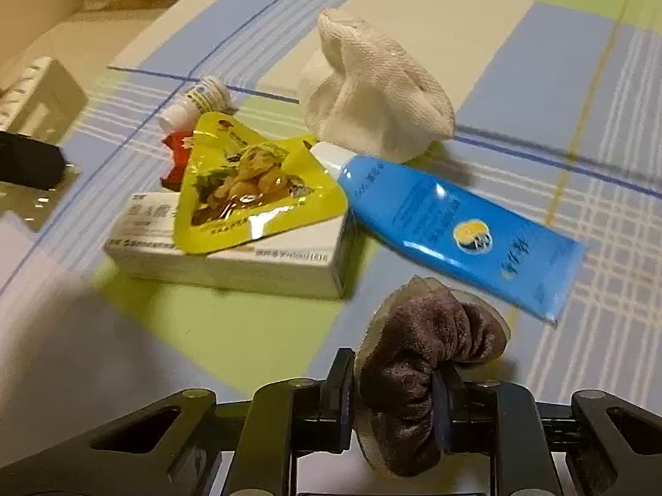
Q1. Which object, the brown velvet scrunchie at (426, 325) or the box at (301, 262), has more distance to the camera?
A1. The box, it's more distant.

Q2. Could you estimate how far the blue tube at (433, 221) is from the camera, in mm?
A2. 224 millimeters, roughly.

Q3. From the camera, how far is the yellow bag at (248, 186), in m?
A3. Close to 0.217 meters.

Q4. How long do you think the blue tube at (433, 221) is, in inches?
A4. Probably 4.8 inches.

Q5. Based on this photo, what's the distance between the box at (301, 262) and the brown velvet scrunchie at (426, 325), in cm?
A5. That's roughly 9.0 centimeters.

